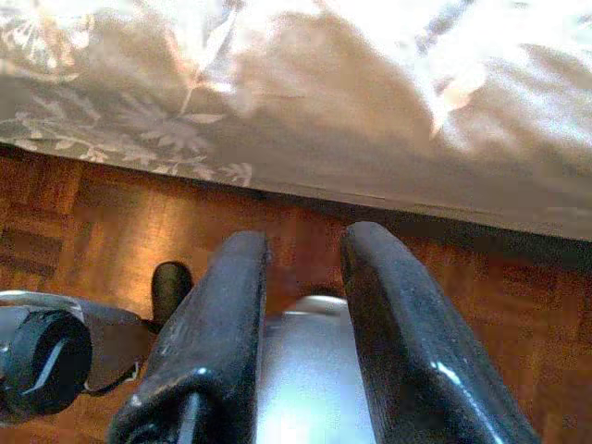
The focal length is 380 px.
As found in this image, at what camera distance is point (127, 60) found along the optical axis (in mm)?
288

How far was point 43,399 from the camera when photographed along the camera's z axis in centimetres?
30.5

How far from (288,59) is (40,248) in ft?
2.412

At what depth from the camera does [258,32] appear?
0.266m

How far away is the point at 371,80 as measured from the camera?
0.874ft

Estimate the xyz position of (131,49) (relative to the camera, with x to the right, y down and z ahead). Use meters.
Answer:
(-0.121, -0.130, 0.281)

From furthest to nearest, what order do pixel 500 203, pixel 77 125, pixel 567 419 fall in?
1. pixel 567 419
2. pixel 77 125
3. pixel 500 203

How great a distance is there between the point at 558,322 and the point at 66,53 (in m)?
0.836

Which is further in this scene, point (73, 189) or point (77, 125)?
point (73, 189)

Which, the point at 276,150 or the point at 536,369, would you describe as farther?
the point at 536,369

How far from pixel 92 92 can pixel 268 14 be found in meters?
0.179

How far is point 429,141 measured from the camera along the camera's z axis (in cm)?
29.3

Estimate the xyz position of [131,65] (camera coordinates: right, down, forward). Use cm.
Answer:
(-12.4, -12.1, 28.9)

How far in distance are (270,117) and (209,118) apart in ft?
0.209

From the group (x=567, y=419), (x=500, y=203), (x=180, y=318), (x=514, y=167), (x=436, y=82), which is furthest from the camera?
(x=567, y=419)

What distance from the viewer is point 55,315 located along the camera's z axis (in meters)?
0.327

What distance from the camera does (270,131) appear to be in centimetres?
33.9

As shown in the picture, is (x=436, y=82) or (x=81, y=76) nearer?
(x=436, y=82)

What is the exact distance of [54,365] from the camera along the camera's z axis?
315mm

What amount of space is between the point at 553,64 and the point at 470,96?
2.21 inches

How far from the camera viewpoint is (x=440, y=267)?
0.702 metres

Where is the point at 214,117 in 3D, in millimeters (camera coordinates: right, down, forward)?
(-69, -93, 335)

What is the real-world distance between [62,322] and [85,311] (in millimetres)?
44
